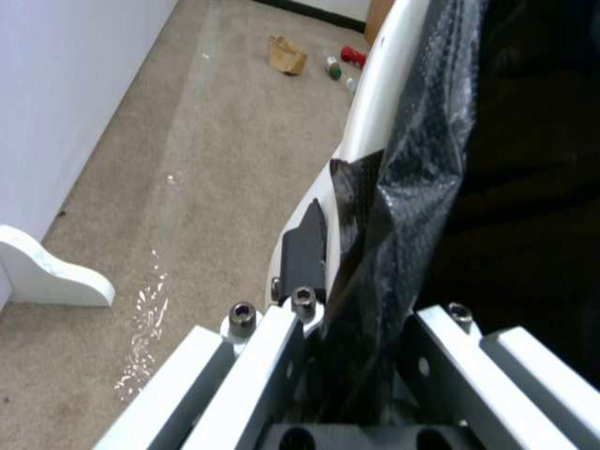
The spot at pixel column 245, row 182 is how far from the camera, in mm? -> roughly 779 mm
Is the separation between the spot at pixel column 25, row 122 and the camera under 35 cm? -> nope
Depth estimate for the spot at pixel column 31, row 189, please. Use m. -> roughly 0.487 m
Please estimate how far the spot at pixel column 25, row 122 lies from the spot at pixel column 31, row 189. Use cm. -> roughly 8.0 cm
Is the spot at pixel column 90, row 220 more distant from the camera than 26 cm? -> yep
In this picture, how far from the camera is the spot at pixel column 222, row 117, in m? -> roughly 0.934 m
